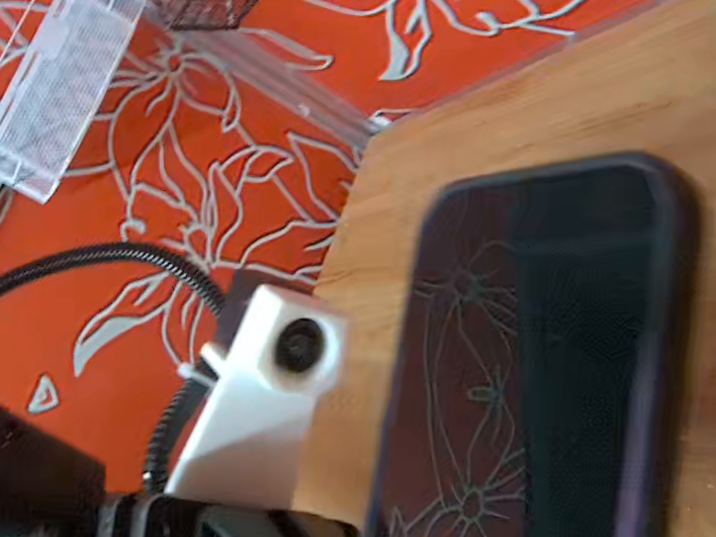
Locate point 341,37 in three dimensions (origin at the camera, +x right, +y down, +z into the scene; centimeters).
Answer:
(-2.7, -26.5, 80.3)

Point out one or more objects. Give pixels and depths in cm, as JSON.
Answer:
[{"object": "phone", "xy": [547, 438], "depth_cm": 48.0}]

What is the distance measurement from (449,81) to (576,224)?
0.330 meters

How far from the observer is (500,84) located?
713mm

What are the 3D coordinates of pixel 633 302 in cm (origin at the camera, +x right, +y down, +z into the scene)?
(16.4, 1.7, 47.1)

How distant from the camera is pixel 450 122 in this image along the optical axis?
768 mm

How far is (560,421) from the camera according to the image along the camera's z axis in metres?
0.477

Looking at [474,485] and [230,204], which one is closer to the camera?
[474,485]

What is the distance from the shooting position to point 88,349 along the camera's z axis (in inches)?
30.30

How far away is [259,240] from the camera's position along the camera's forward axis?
895 millimetres

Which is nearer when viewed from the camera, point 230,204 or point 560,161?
point 560,161

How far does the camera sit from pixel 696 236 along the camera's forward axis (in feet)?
1.496

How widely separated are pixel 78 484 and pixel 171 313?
1.860 feet

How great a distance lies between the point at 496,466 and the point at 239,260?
0.473 meters

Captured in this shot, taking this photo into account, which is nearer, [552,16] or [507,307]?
[507,307]

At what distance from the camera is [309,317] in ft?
0.786

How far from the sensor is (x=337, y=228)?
2.957ft

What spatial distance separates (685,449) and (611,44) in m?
0.326
